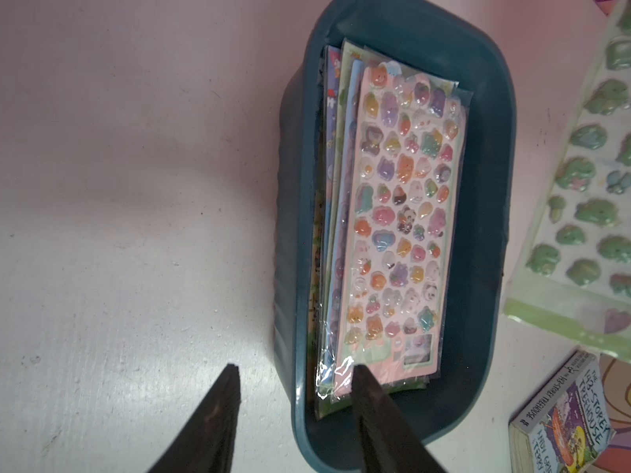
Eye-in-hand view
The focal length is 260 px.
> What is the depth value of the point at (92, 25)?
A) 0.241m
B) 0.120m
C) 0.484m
B) 0.120m
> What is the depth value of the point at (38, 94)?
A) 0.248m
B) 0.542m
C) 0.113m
C) 0.113m
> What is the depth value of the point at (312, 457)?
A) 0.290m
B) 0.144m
B) 0.144m
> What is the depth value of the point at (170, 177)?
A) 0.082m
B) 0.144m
B) 0.144m
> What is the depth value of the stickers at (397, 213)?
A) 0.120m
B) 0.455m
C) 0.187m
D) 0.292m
C) 0.187m
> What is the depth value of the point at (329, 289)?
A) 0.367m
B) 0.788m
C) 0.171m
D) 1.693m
C) 0.171m
